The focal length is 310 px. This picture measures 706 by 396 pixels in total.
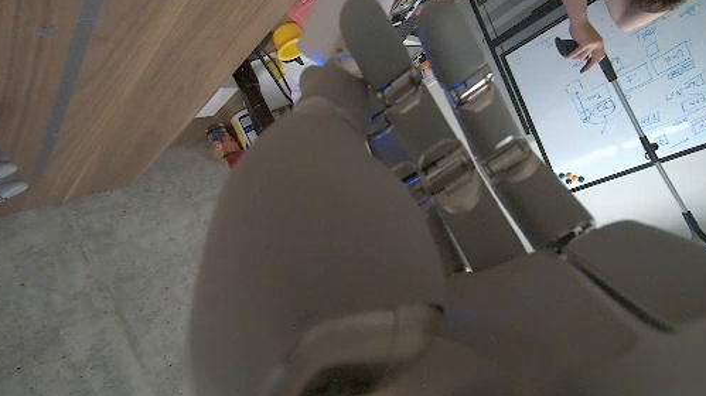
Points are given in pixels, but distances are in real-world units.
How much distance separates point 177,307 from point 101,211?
1.055 ft

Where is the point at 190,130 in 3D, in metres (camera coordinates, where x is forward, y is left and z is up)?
(1.030, 0.521, 0.199)

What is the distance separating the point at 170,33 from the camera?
0.458 m

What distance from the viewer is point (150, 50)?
18.58 inches

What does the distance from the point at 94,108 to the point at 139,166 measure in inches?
14.05

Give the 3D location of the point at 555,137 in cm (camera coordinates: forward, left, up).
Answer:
(164.6, -109.4, 29.8)

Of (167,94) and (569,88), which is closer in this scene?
(167,94)

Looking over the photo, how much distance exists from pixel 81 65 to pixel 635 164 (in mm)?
2075

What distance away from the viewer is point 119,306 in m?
0.852

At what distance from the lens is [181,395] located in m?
0.887

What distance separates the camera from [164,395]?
2.821 feet

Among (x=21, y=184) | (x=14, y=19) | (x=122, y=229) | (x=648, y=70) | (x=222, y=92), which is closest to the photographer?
(x=14, y=19)

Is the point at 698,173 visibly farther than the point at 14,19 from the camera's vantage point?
Yes

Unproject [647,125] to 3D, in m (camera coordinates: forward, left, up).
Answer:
(1.441, -1.410, 0.320)

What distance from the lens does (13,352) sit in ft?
2.300

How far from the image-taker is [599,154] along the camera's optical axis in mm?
1570

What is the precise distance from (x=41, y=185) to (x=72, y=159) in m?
0.118

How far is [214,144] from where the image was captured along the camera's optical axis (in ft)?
3.596

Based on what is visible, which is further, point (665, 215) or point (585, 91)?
point (665, 215)

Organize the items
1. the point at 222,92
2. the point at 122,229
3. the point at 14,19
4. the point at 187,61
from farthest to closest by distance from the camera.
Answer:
the point at 122,229 → the point at 222,92 → the point at 187,61 → the point at 14,19

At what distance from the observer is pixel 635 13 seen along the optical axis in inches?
45.51

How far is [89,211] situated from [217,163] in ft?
1.354

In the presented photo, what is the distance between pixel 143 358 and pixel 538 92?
1944 millimetres
